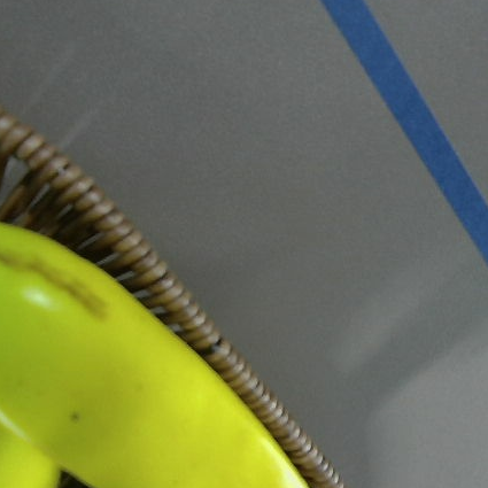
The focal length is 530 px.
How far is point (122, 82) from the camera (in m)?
0.15
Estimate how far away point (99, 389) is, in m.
0.11
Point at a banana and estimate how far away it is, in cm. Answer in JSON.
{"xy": [22, 322], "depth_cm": 10.7}
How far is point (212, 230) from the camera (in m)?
0.17
